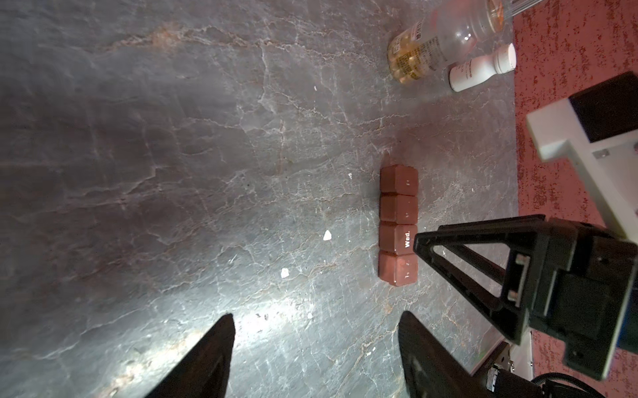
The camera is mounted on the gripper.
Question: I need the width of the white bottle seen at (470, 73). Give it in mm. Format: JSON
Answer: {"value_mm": 32}

